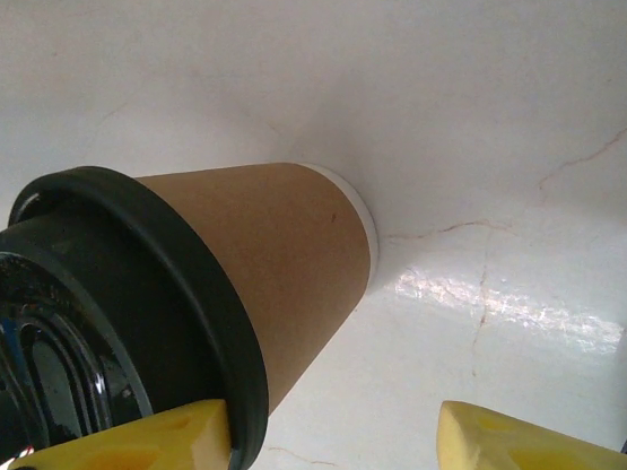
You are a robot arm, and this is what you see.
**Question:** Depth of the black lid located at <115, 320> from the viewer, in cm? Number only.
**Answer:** 8

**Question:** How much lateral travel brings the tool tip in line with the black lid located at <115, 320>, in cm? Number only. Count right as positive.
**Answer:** -4

